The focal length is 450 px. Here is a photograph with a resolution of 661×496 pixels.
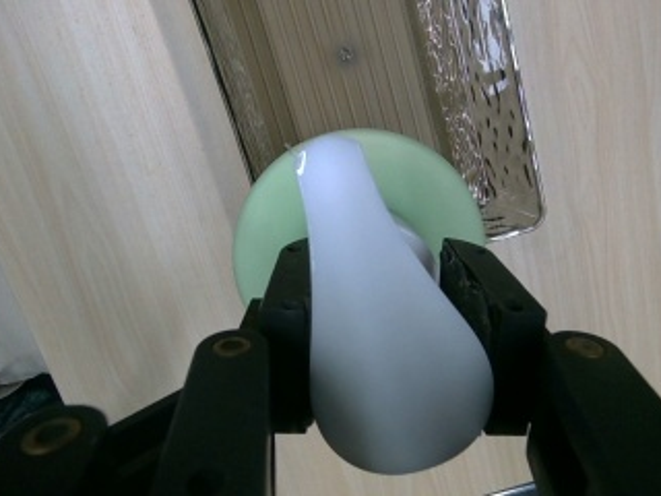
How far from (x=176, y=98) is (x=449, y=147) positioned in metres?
0.190

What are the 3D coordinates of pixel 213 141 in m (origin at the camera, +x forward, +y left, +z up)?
(0.310, 0.080, 0.073)

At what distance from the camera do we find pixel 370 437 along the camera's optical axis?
0.237 ft

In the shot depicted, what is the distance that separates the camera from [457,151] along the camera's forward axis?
31.6 centimetres

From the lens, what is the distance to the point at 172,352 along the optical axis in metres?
0.341

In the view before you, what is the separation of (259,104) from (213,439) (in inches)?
11.04

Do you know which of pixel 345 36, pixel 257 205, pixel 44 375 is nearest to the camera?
pixel 257 205

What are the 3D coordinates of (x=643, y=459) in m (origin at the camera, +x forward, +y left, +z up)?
(0.050, -0.036, -0.024)

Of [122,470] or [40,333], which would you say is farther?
[40,333]

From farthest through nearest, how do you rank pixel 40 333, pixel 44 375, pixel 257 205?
pixel 44 375 > pixel 40 333 > pixel 257 205

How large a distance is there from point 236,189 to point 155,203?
0.187 feet

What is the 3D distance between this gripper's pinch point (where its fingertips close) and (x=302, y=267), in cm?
2.5

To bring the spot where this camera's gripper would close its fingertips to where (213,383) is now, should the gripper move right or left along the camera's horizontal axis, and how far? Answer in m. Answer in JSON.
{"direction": "left", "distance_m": 0.029}

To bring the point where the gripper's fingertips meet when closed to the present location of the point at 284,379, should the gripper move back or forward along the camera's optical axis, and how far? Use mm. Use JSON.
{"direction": "back", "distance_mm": 32}

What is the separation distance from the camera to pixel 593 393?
0.061m

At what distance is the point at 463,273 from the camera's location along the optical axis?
9.5cm

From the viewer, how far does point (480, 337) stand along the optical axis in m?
0.083

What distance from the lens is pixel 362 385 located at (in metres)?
0.073

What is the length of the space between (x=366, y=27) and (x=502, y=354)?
0.275 metres

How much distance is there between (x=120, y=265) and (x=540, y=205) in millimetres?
281

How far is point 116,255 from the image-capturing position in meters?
0.324

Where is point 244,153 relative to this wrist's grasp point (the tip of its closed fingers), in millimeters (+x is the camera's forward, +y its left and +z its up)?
(127, 58, 56)

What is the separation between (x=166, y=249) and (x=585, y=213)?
31.0 cm

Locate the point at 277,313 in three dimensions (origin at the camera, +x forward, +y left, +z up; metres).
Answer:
(0.078, 0.009, -0.011)

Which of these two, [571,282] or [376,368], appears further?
[571,282]

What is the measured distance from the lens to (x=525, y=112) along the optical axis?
0.770 ft

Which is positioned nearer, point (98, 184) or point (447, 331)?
point (447, 331)
